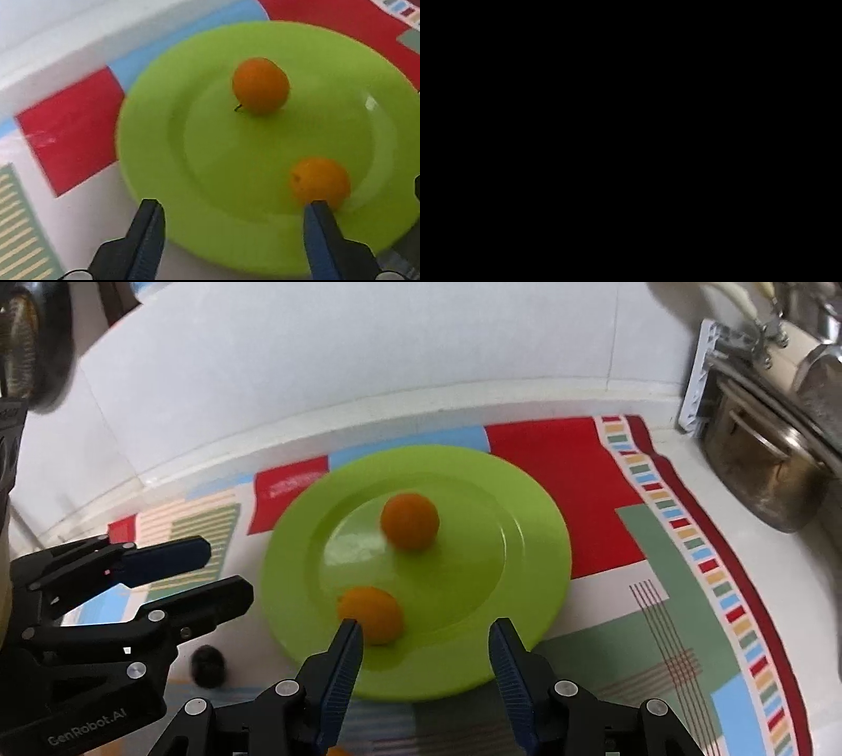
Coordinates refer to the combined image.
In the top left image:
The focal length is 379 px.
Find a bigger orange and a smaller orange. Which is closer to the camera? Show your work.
Bigger orange: pixel (260, 94), depth: about 24.5 cm
Smaller orange: pixel (320, 182), depth: about 19.2 cm
Depths: 19.2 < 24.5
Closer: smaller orange
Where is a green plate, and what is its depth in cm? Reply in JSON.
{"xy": [362, 96], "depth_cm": 27.8}
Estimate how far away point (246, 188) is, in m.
0.229
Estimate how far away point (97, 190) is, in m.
0.232
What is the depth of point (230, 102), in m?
0.278
